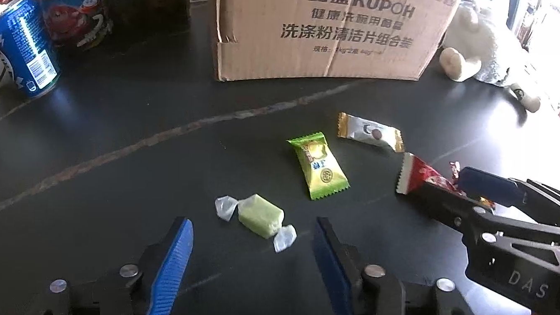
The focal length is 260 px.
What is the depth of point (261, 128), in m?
0.194
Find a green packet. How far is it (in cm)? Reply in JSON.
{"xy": [325, 178], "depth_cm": 16.5}
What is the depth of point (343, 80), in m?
0.233
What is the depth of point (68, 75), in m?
0.228
